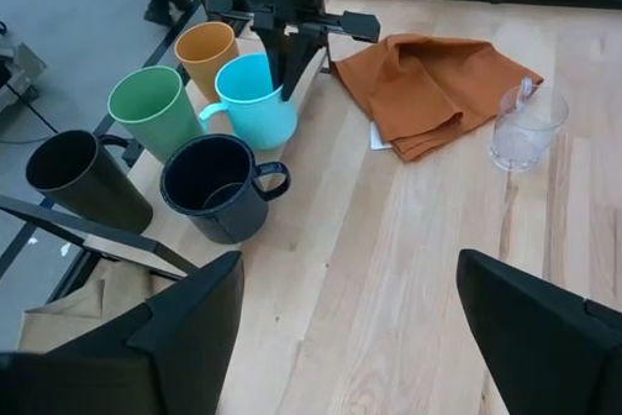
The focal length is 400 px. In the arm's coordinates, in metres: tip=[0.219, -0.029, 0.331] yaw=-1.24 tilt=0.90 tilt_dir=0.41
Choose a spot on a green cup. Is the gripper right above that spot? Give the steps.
Green cup: at (145, 88)
Spot straight below the gripper: (360, 399)
Offset right in the picture ≈ -0.233 m
Offset up in the picture ≈ 0.315 m
Picture right, in the arm's axes = (cos(yaw), sin(yaw)) = (cos(-1.24), sin(-1.24)) = (0.325, -0.946)
Picture up, in the arm's axes = (-sin(yaw), cos(yaw)) = (0.946, 0.325)
Move = offset right · picture right + offset up · picture up = -0.233 · (0.325, -0.946) + 0.315 · (0.946, 0.325) = (0.222, 0.323) m
Target = tip + move = (0.219, -0.029) + (0.222, 0.323) = (0.441, 0.294) m
Distance to move = √(0.222² + 0.323²) = 0.392 m
Lined up (within 0.02 m)? 0.392 ≥ 0.02, so no
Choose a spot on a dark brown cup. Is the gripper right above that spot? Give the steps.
Dark brown cup: at (87, 195)
Spot straight below the gripper: (360, 399)
Offset right in the picture ≈ -0.266 m
Offset up in the picture ≈ 0.174 m
Picture right, in the arm's axes = (cos(yaw), sin(yaw)) = (cos(-1.24), sin(-1.24)) = (0.325, -0.946)
Picture up, in the arm's axes = (-sin(yaw), cos(yaw)) = (0.946, 0.325)
Move = offset right · picture right + offset up · picture up = -0.266 · (0.325, -0.946) + 0.174 · (0.946, 0.325) = (0.078, 0.308) m
Target = tip + move = (0.219, -0.029) + (0.078, 0.308) = (0.297, 0.279) m
Distance to move = √(0.078² + 0.308²) = 0.318 m
Lined up (within 0.02 m)? 0.318 ≥ 0.02, so no
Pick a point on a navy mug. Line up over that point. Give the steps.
Navy mug: at (212, 190)
Spot straight below the gripper: (360, 399)
Offset right in the picture ≈ -0.168 m
Offset up in the picture ≈ 0.226 m
Picture right, in the arm's axes = (cos(yaw), sin(yaw)) = (cos(-1.24), sin(-1.24)) = (0.325, -0.946)
Picture up, in the arm's axes = (-sin(yaw), cos(yaw)) = (0.946, 0.325)
Move = offset right · picture right + offset up · picture up = -0.168 · (0.325, -0.946) + 0.226 · (0.946, 0.325) = (0.159, 0.232) m
Target = tip + move = (0.219, -0.029) + (0.159, 0.232) = (0.378, 0.203) m
Distance to move = √(0.159² + 0.232²) = 0.281 m
Lined up before moving (within 0.02 m)? 0.281 ≥ 0.02, so no
